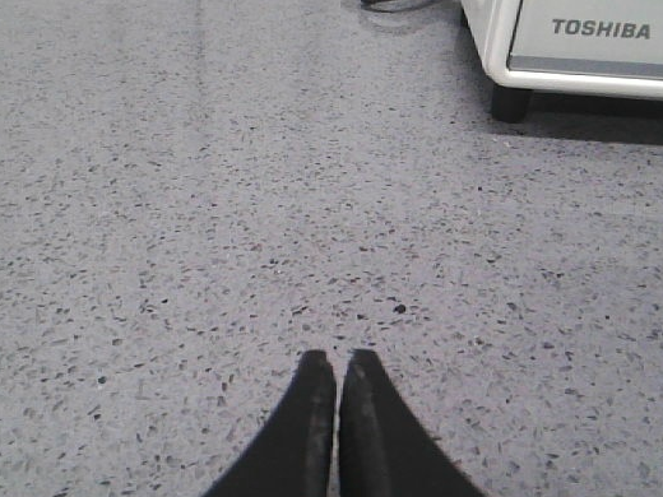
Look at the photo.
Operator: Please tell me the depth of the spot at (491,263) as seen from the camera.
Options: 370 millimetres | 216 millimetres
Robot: 216 millimetres
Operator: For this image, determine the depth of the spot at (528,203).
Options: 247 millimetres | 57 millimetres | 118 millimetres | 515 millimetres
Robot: 247 millimetres
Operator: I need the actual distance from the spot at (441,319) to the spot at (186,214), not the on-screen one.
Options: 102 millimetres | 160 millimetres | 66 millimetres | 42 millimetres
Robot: 102 millimetres
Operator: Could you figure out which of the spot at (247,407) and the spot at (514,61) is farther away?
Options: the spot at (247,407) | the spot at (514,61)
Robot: the spot at (514,61)
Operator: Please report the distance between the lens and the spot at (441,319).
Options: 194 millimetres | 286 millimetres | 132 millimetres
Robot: 194 millimetres
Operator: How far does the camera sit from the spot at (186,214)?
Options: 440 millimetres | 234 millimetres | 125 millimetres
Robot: 234 millimetres
